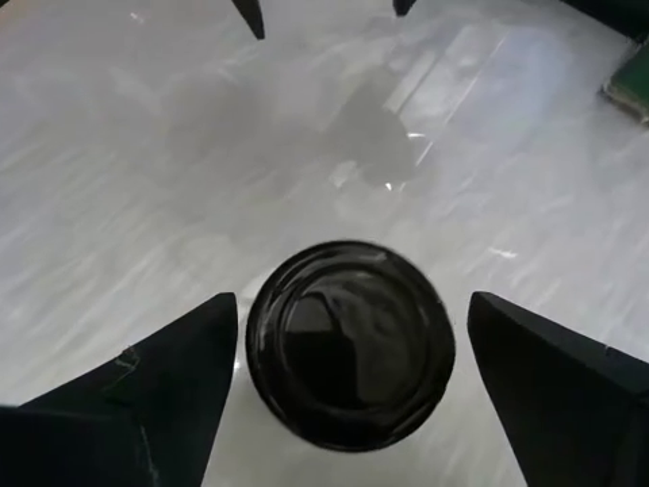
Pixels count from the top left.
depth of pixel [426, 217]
22.5 centimetres.
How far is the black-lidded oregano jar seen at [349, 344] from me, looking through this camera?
9.4 centimetres.
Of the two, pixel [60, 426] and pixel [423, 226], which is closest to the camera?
Pixel [60, 426].
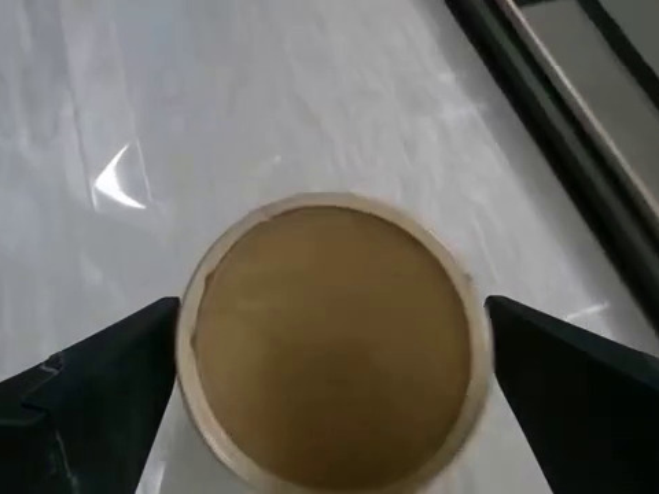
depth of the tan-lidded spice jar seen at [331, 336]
9.6 centimetres.
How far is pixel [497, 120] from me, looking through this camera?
24.4 centimetres.
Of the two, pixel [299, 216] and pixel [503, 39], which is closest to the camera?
Pixel [299, 216].
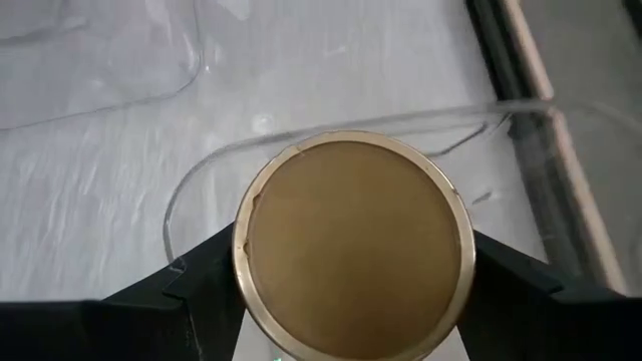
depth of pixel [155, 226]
22.2 centimetres.
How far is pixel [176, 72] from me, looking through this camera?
25.7 centimetres.
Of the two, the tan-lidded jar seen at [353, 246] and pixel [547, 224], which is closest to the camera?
The tan-lidded jar seen at [353, 246].
